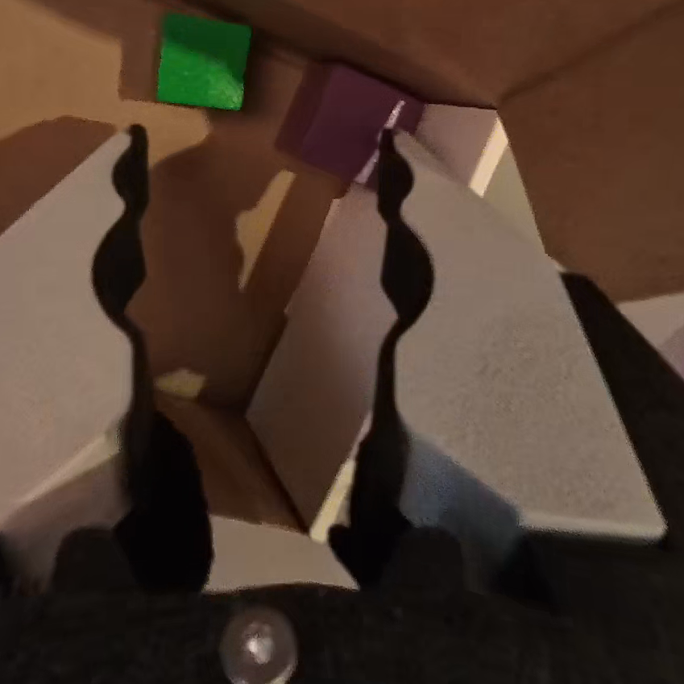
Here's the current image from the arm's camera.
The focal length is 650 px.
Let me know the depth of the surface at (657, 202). 10 cm
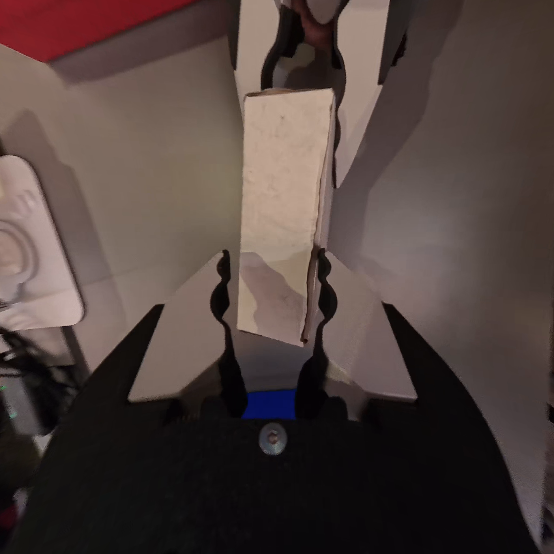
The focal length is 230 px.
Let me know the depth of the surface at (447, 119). 21 cm
